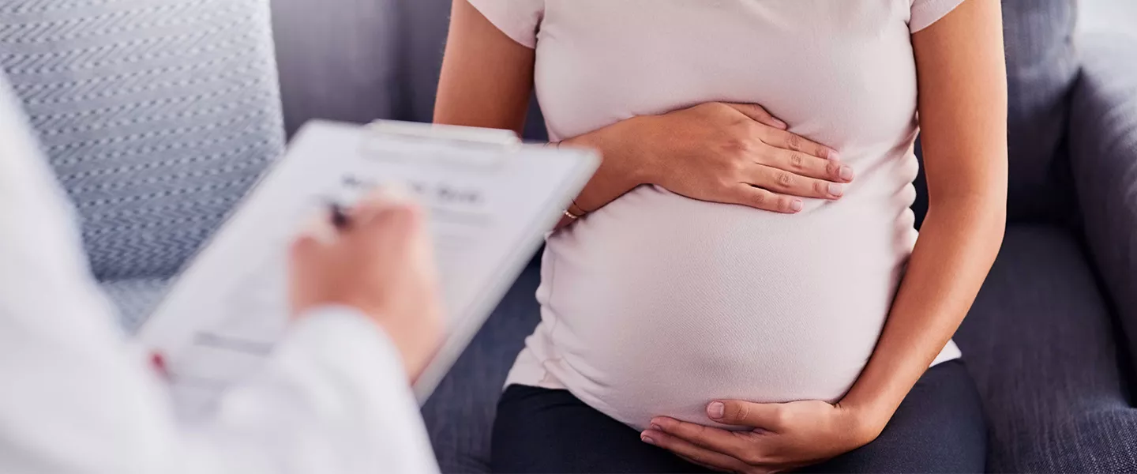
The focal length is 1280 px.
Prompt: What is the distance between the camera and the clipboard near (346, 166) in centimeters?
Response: Roughly 81.3 cm.

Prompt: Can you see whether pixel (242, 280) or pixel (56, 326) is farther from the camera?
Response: Pixel (242, 280).

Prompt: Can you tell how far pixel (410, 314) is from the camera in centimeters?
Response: Roughly 74.1 cm.

